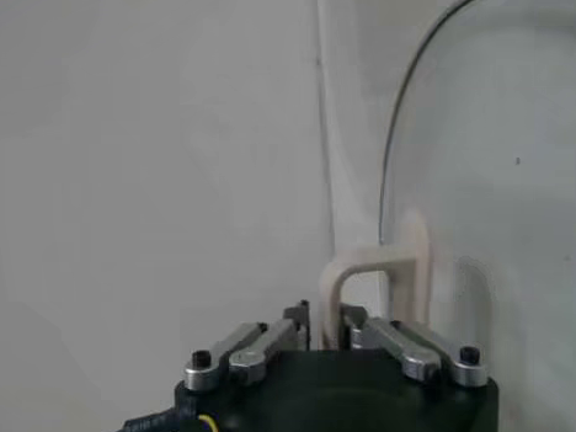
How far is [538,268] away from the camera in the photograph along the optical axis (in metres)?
0.16

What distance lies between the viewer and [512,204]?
0.569ft

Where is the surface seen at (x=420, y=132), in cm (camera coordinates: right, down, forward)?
(8.4, -5.3, 25.4)

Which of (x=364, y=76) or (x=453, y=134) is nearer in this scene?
(x=453, y=134)

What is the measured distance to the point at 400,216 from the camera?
0.991 feet

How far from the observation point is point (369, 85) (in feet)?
1.13

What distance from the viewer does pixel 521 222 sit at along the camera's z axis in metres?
0.17

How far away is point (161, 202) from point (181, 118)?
10.9cm

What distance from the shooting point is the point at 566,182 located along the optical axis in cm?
14.3

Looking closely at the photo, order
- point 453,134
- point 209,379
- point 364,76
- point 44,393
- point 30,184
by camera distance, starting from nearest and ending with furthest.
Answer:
1. point 209,379
2. point 453,134
3. point 364,76
4. point 30,184
5. point 44,393

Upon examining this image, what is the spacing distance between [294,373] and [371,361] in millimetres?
33

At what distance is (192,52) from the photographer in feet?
1.64

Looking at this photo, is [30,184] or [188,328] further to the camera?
[188,328]

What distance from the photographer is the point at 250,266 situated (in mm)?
560

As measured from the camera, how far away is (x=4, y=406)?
0.55m

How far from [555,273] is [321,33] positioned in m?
0.42

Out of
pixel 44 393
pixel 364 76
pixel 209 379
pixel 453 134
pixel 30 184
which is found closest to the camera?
pixel 209 379

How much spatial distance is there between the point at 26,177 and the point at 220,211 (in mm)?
238

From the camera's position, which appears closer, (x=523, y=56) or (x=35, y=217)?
(x=523, y=56)

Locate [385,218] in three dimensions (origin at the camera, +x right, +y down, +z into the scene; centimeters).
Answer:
(8.2, 0.2, 33.6)

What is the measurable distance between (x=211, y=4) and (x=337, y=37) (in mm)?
175

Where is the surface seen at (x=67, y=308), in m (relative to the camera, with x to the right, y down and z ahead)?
(-0.290, 0.121, 0.537)

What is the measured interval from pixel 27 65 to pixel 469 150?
503 mm
